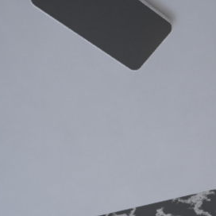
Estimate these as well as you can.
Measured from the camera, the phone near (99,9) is 0.328 metres away.
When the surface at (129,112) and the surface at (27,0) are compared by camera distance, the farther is the surface at (129,112).
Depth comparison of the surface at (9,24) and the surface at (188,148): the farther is the surface at (188,148).
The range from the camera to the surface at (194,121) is 0.414 metres.
